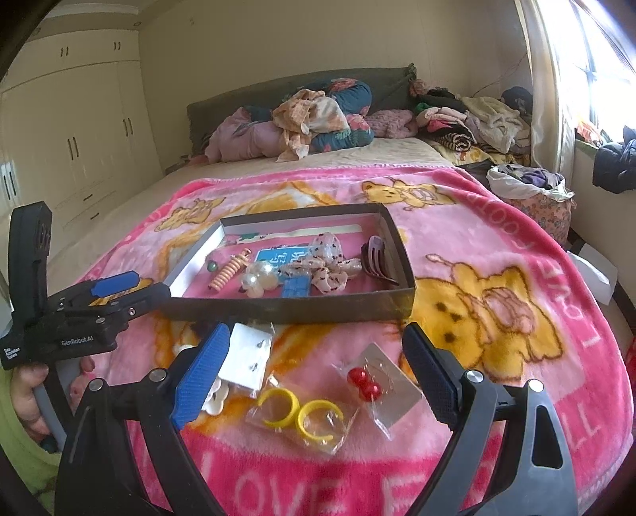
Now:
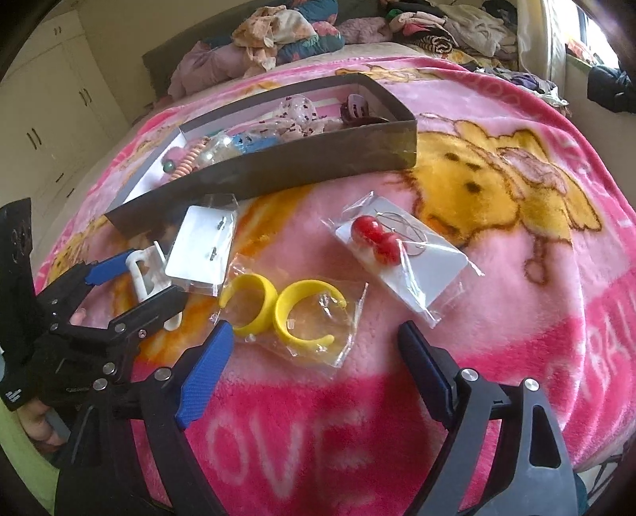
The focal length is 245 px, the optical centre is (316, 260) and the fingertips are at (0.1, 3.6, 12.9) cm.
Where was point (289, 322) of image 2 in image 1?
[305, 423]
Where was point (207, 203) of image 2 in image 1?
[250, 323]
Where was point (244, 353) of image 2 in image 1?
[272, 437]
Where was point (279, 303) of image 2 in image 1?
[301, 413]
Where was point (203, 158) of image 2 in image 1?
[247, 280]
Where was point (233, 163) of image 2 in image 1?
[274, 301]
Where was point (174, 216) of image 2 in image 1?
[218, 320]
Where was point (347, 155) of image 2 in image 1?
[360, 309]
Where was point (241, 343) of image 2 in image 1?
[271, 431]
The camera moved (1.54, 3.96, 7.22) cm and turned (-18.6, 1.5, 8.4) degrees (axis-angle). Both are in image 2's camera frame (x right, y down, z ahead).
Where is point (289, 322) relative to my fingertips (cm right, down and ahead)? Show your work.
In image 1: (305, 423)
Lens distortion: too large to triangulate
Depth by eye ≈ 11.8 cm
Right of the camera = (x - centre x) × depth / focal length = (289 - 316) × 11.8 / 245 = -1.3 cm
Down from the camera = (y - centre y) × depth / focal length = (322 - 260) × 11.8 / 245 = 3.0 cm
From the fingertips = (right, down, depth) - fingertips = (-1.3, 3.0, 11.8) - (0.1, 3.6, 12.9) = (-1.4, -0.6, -1.1) cm
Between the fingers? yes
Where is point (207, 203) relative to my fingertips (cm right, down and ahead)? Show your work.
In image 1: (250, 323)
Lens distortion: too large to triangulate
Depth by eye ≈ 17.6 cm
Right of the camera ≈ -8.6 cm
Down from the camera ≈ -4.5 cm
From the fingertips = (right, down, depth) - fingertips = (-8.6, -4.5, 17.6) - (0.1, 3.6, 12.9) = (-8.7, -8.1, 4.7) cm
Between the fingers? no
